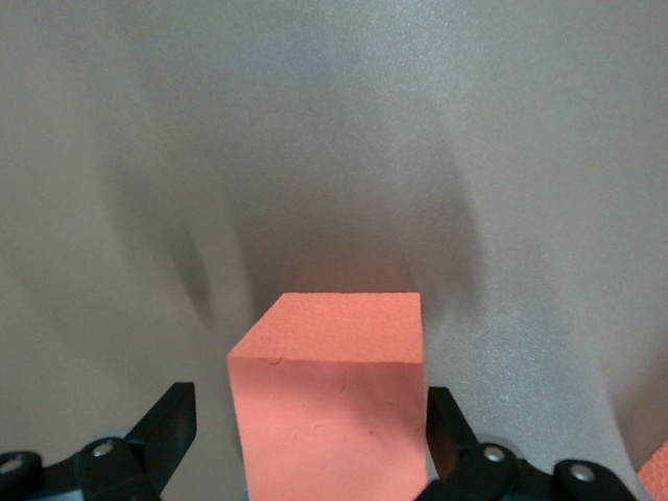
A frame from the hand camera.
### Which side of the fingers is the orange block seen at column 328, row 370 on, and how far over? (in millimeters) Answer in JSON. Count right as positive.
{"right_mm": 8}

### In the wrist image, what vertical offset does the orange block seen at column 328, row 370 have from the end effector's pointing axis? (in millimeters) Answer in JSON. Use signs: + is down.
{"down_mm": -32}

